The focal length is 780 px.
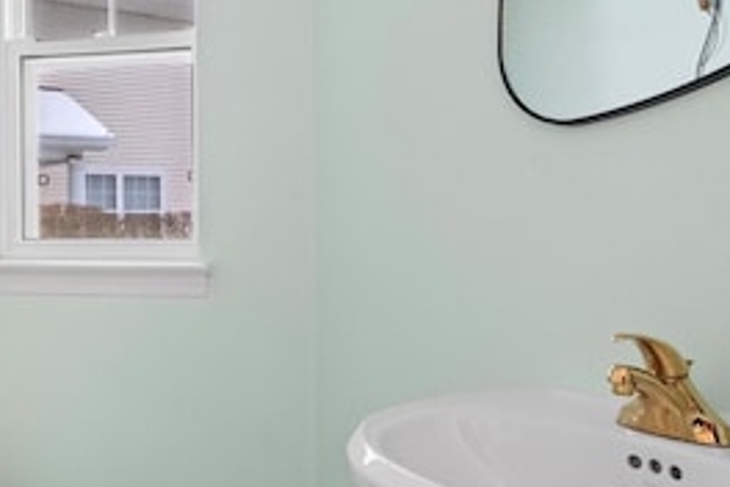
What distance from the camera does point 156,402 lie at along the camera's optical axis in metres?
1.70

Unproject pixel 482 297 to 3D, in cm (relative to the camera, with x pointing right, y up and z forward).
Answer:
(18, -9, 135)

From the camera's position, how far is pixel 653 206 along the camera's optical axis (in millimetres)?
1147

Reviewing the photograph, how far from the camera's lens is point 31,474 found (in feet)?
5.66

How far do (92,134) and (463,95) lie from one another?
921 millimetres

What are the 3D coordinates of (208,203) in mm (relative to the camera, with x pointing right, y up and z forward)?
(-352, 89, 1682)

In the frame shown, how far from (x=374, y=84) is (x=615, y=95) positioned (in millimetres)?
495

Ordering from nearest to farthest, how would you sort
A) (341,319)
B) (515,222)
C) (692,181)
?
(692,181)
(515,222)
(341,319)

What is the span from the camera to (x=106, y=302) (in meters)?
1.70

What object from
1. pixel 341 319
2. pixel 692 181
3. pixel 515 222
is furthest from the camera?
pixel 341 319

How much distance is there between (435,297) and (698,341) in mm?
443

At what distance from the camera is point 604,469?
1.04 m

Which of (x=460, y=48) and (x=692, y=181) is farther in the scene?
(x=460, y=48)

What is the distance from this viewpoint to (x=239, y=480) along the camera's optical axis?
66.9 inches

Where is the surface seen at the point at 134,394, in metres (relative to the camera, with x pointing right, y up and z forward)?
(-0.53, -0.34, 1.70)

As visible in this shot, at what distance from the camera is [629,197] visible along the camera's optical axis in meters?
1.17

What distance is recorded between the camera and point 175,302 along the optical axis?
169 cm

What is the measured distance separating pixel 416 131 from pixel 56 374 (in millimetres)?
984

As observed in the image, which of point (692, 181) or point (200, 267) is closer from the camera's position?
point (692, 181)

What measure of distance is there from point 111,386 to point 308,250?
55 centimetres

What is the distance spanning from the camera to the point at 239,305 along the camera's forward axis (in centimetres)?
168

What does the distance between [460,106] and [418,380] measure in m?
0.49
